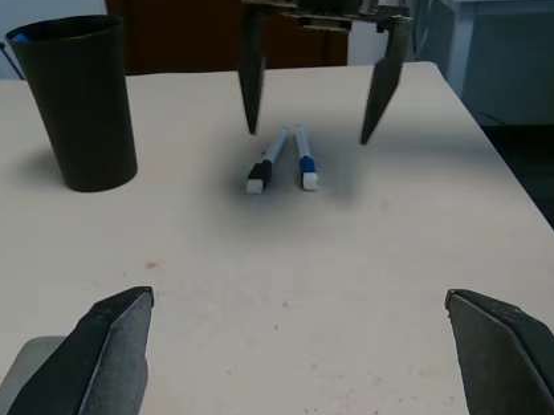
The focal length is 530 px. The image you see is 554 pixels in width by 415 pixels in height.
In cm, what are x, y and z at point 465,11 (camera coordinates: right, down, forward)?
(42.5, -44.1, 122.7)

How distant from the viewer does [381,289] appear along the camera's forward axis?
0.279 m

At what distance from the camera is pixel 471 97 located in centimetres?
206.3

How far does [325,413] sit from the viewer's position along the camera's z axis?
8.31 inches

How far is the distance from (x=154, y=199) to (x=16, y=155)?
0.579ft

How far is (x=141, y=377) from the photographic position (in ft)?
0.346

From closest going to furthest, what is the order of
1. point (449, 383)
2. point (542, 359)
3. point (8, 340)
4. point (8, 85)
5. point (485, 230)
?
point (542, 359)
point (449, 383)
point (8, 340)
point (485, 230)
point (8, 85)

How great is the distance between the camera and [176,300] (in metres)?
0.279

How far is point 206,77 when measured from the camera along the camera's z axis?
637 millimetres

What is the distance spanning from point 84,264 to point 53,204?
0.298 ft

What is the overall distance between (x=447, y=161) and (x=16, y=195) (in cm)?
33.4

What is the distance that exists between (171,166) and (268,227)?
0.420 ft

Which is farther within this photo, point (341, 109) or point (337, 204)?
point (341, 109)

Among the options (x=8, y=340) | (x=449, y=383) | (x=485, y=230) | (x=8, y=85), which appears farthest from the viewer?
(x=8, y=85)

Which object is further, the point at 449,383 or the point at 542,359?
the point at 449,383

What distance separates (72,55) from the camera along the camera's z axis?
335 mm

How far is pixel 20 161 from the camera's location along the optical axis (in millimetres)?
454

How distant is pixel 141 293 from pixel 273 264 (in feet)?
0.645

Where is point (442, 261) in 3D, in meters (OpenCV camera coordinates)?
(0.093, 0.031, 0.297)

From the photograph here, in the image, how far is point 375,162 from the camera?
0.413 m

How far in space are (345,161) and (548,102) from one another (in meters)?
1.932

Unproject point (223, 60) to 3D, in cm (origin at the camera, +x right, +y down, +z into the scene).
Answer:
(-19.6, -53.3, 192.9)
